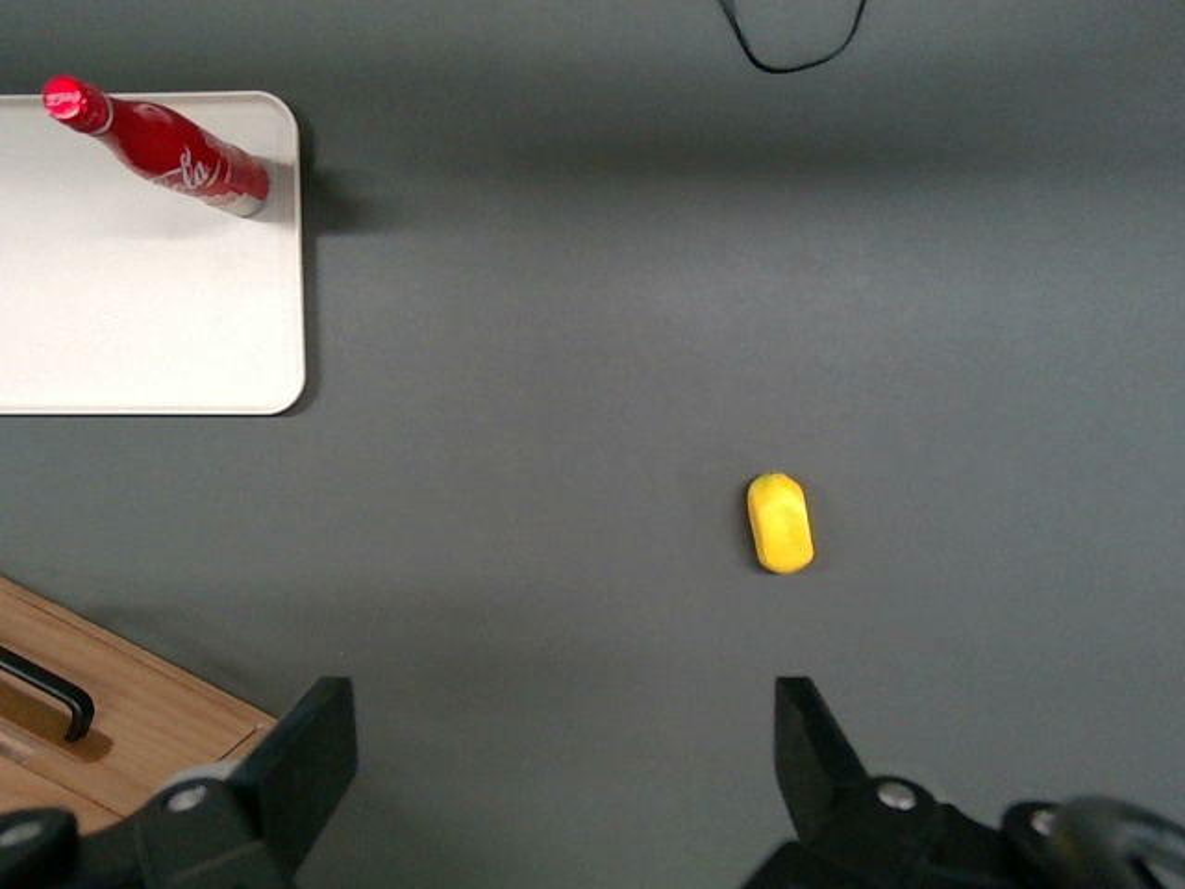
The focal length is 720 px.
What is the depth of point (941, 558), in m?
0.595
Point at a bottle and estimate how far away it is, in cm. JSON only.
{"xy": [158, 143], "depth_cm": 47.0}
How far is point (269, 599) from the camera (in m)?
0.625
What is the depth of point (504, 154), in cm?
58.5
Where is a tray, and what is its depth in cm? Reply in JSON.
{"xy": [150, 300], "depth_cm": 61.0}
